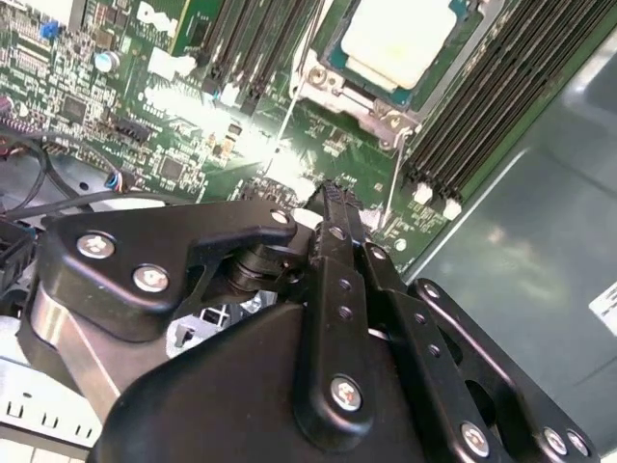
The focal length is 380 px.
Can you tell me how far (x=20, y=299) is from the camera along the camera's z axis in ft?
0.677

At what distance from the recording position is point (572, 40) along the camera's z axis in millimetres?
183

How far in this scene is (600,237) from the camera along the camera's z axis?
5.72 inches

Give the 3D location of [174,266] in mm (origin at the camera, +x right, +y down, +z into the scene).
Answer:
(-26, 7, 75)

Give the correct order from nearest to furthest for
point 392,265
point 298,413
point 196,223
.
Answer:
1. point 298,413
2. point 196,223
3. point 392,265

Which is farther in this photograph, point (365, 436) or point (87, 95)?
point (87, 95)

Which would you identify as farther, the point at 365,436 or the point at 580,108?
the point at 580,108

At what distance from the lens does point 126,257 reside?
0.234ft

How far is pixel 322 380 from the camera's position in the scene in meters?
0.062

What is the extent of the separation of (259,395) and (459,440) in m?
0.034

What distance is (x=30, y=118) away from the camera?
20.8cm

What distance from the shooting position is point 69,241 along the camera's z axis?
0.067 m

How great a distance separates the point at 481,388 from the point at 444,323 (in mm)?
19

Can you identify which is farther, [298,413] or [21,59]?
[21,59]

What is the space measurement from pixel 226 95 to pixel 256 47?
0.094ft

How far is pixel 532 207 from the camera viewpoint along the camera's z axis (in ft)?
0.601

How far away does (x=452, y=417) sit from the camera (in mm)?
67

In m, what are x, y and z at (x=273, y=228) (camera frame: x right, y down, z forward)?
(-0.010, 0.000, 0.113)

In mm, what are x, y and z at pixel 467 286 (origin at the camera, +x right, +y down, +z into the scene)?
(85, 30, 202)

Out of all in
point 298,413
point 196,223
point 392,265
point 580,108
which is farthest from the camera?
point 580,108

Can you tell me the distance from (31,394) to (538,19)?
12.58 inches

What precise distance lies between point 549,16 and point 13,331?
304 mm

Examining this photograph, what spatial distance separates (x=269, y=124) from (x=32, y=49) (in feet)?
0.406
